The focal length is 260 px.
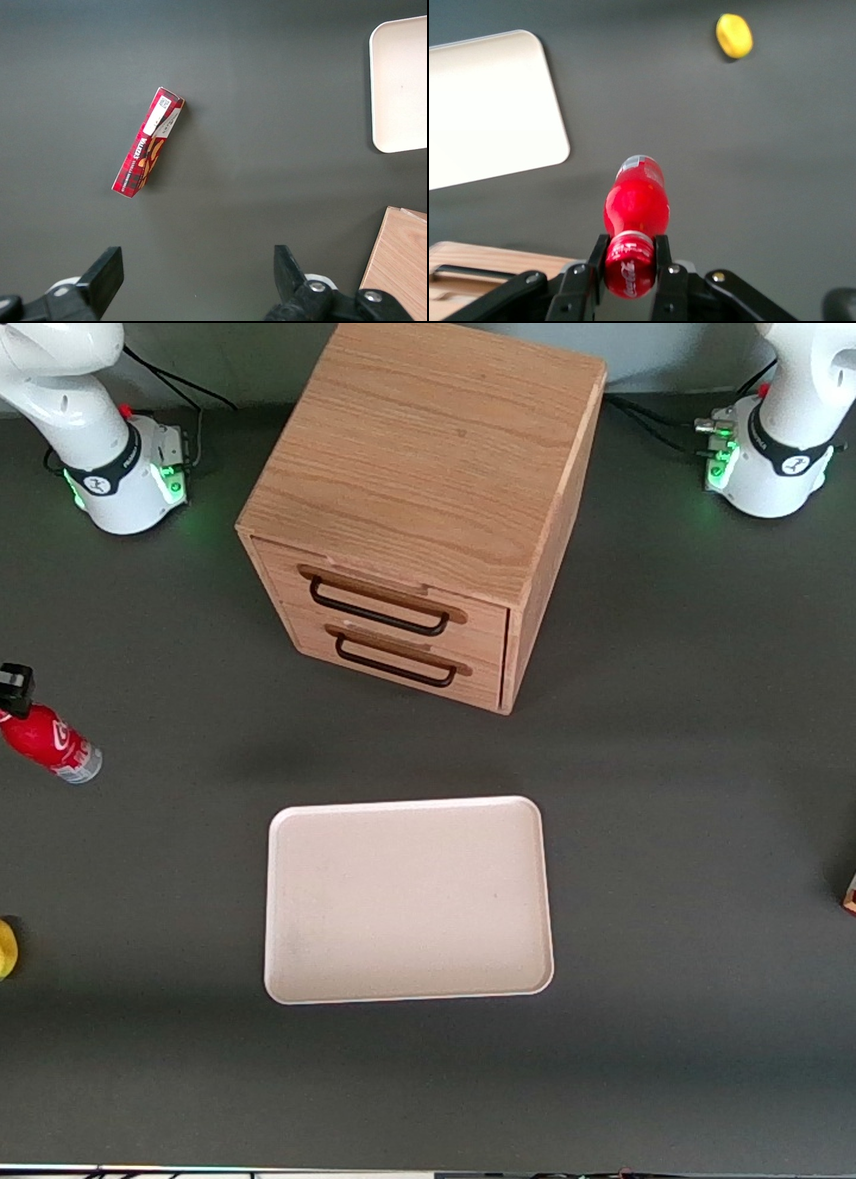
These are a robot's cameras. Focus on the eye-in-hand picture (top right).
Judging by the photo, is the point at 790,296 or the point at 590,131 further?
the point at 790,296

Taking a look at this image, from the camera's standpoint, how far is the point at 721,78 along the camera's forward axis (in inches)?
21.08

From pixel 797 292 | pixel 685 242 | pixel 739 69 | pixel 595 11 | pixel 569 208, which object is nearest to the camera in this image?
pixel 595 11

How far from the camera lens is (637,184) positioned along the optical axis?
180 mm

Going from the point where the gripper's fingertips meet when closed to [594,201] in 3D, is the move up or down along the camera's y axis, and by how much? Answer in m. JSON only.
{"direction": "down", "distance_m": 0.039}

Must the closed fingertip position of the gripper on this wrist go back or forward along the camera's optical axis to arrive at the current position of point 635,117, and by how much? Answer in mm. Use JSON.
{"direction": "forward", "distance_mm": 387}

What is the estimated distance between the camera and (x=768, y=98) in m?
0.551

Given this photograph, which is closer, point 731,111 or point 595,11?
point 595,11

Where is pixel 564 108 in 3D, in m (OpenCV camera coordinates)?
(-0.166, -0.107, 0.528)

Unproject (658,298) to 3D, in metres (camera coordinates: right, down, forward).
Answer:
(0.004, 0.045, 0.083)

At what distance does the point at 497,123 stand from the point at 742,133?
1.708 ft

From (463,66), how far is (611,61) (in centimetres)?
28.7

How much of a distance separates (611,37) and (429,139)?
0.425m

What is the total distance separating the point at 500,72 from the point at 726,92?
46.0 cm

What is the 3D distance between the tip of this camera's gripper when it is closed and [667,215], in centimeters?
4.0

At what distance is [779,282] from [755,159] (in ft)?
1.121

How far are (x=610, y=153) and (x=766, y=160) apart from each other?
0.353m

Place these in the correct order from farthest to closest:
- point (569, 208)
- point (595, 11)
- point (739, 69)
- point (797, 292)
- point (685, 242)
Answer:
point (797, 292)
point (685, 242)
point (569, 208)
point (739, 69)
point (595, 11)

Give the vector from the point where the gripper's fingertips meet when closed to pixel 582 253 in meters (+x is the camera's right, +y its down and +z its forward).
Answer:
(-0.140, 0.165, 0.449)

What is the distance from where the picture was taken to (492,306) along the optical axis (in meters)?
0.088

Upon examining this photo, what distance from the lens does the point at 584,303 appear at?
9.1 cm

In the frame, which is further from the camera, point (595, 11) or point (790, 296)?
point (790, 296)

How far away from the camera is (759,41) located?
525 millimetres

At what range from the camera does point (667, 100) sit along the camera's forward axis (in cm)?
53.8

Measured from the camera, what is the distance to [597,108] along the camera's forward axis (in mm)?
532

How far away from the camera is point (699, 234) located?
2.010 feet

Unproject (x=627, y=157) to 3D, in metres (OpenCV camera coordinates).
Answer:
(-0.038, -0.007, 0.559)
